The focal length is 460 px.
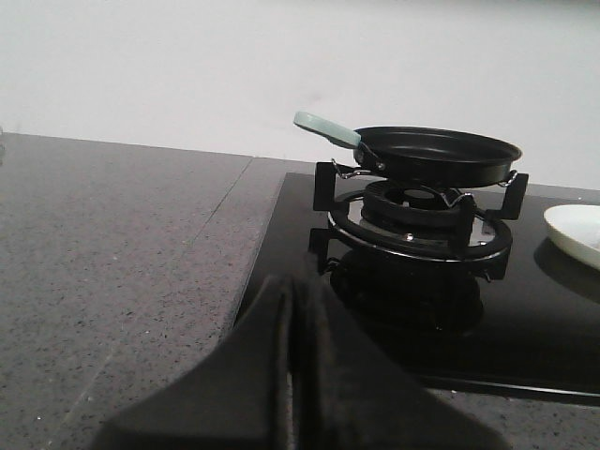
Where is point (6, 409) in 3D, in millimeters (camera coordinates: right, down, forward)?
(-135, 94, 211)

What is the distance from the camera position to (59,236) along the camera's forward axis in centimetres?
39.3

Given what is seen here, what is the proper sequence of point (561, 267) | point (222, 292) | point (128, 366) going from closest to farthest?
point (128, 366)
point (222, 292)
point (561, 267)

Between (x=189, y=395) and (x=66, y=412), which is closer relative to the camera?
(x=189, y=395)

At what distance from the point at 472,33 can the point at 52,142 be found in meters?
0.648

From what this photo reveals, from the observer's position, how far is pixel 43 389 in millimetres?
225

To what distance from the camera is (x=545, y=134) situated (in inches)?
27.71

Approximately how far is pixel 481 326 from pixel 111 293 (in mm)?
247

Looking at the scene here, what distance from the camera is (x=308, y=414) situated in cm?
8.1

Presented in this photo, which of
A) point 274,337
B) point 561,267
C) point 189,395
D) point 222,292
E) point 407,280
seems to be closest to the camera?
point 189,395

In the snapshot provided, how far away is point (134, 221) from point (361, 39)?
0.426 meters

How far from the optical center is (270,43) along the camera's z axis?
2.225 ft

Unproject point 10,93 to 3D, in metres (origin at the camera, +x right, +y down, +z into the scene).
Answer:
(-0.450, -0.172, 0.719)

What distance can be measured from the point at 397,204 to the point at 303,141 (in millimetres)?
324

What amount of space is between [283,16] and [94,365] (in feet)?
1.829

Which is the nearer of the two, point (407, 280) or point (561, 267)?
point (407, 280)

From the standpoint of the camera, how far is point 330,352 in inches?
3.21

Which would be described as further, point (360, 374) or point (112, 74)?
point (112, 74)

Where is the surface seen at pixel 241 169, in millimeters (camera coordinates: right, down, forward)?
(-85, -50, 657)

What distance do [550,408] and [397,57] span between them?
54.2 cm

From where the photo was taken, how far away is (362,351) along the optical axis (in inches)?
3.24

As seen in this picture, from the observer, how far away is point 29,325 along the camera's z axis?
27.2 centimetres

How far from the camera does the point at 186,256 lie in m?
0.375
